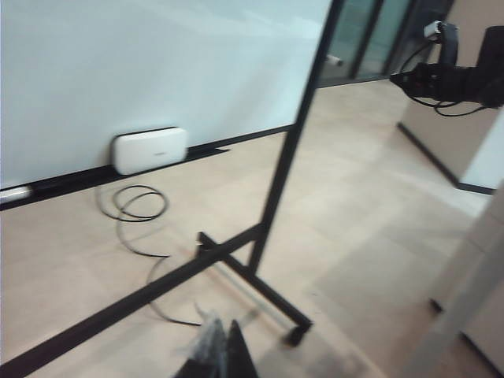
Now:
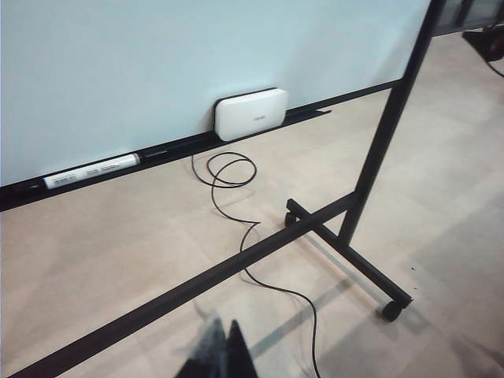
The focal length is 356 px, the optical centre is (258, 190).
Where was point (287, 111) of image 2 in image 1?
[188, 148]
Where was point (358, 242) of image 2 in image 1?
[266, 272]
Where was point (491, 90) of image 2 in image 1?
[379, 135]
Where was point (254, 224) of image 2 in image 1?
[164, 257]
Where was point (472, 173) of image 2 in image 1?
[364, 206]
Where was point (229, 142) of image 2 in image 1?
[128, 175]
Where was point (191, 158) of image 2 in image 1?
[95, 191]
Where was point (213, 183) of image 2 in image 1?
[119, 217]
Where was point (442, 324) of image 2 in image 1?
[339, 344]
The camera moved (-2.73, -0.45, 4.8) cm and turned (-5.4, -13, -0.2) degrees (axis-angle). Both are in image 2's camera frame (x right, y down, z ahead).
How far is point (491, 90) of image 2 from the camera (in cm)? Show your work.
In image 1: (379, 135)
Lens distortion: small
Corrected for the turn = (379, 135) rotated by (5.4, 13, 0.2) degrees = (483, 92)
Disparity in x = 483 − 491 = -8 px, too small to triangulate
Depth by eye ≈ 277.6 cm
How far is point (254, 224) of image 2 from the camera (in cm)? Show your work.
In image 1: (164, 257)
Lens distortion: small
Corrected for the turn = (164, 257) rotated by (5.4, 13, 0.2) degrees = (247, 221)
Disparity in x = 247 − 254 = -7 px, too small to triangulate
Depth by eye ≈ 137.1 cm
